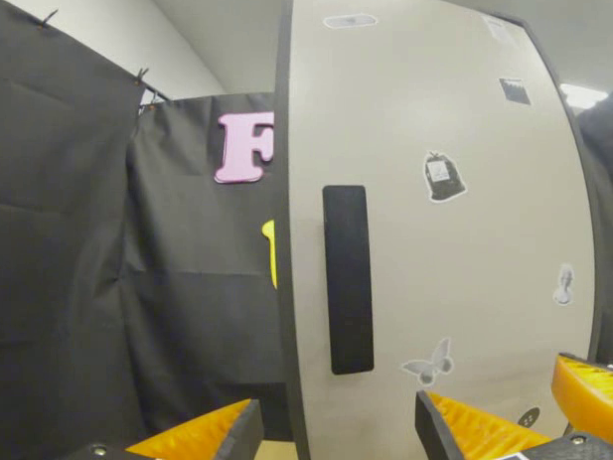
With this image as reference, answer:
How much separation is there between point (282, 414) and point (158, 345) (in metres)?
0.480

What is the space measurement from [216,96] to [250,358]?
1124 millimetres

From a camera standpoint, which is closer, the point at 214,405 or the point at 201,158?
the point at 214,405

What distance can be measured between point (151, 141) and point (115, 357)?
888mm

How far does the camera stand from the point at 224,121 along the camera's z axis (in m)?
1.131

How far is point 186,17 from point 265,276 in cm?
210.7

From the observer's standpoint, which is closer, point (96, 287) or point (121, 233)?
point (96, 287)

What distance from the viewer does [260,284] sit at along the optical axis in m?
0.974

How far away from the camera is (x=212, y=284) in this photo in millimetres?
962

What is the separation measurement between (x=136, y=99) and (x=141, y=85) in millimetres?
91

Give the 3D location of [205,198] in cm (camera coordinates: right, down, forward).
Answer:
(-34.9, -12.4, 104.9)

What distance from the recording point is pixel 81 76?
77.5 cm

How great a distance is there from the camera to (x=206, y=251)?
0.991m

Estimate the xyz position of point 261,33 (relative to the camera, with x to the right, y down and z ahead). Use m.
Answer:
(-0.361, -1.664, 1.938)

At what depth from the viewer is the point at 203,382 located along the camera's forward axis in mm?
890

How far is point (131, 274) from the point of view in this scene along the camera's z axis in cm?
94.0

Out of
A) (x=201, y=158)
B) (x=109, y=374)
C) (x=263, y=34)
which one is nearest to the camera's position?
(x=109, y=374)

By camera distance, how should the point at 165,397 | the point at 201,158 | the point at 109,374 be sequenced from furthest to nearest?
the point at 201,158, the point at 165,397, the point at 109,374

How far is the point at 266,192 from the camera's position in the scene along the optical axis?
42.26 inches

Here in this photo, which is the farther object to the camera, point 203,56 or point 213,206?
point 203,56

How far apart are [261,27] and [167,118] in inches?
54.67

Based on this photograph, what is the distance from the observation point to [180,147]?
110.1cm

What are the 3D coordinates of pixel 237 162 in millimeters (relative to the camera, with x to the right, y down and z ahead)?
(-249, -275, 1104)
